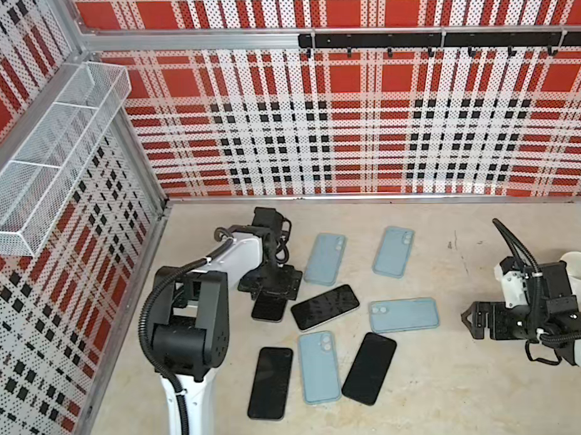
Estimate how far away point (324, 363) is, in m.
0.944
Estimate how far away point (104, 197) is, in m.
1.030
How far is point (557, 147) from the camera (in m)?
1.161
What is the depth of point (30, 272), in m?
0.793
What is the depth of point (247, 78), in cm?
100.2
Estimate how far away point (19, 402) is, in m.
0.763
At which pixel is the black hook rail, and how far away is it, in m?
(554, 40), 0.896 m
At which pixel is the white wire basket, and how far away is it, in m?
(97, 107), 0.807 m
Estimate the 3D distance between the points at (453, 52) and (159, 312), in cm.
76.7
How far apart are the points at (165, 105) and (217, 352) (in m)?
0.697
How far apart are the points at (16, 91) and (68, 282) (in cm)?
35.5
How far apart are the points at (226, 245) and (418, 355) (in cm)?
47.9
